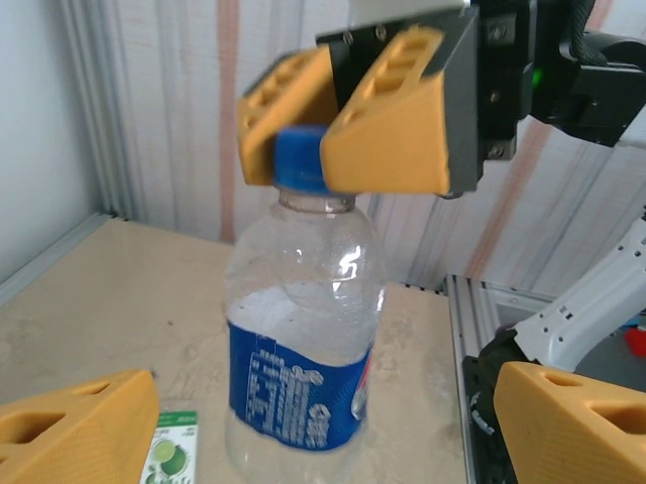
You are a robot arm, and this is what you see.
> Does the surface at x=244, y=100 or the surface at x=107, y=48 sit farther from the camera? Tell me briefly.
The surface at x=107, y=48 is more distant.
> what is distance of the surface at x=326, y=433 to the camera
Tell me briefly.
5.5 inches or so.
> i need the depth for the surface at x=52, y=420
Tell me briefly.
Somewhere near 2.8 inches.
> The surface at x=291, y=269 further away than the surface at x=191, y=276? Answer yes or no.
No
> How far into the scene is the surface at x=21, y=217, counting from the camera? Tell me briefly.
It's about 27.9 inches away.
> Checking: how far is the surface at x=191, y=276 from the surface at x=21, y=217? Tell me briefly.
Estimated: 13.0 inches.
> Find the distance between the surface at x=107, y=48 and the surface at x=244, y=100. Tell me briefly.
I'd say 27.5 inches.
